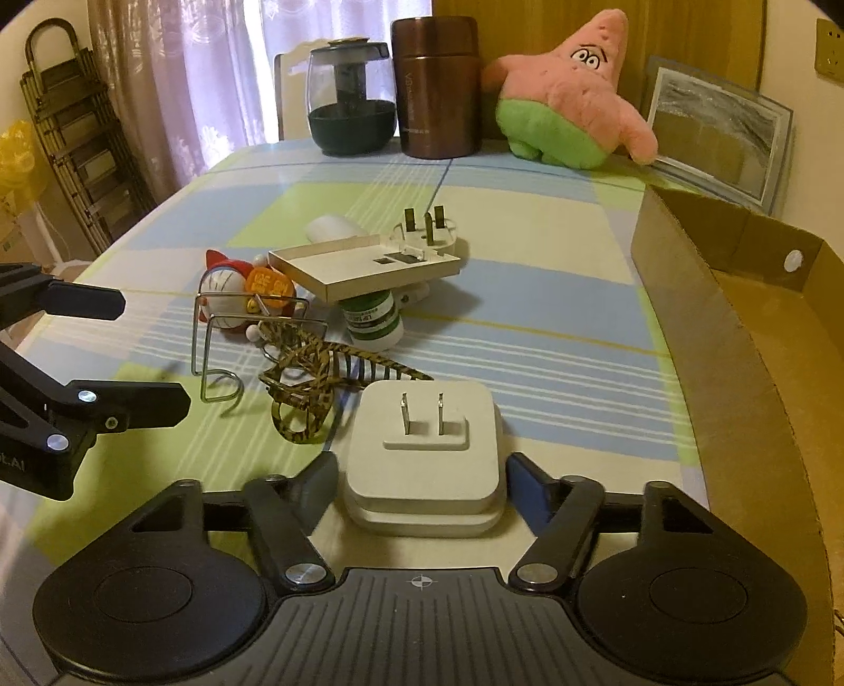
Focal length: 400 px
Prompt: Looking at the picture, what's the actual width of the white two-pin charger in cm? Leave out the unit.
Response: 5.9

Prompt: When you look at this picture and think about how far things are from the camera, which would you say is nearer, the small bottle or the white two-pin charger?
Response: white two-pin charger

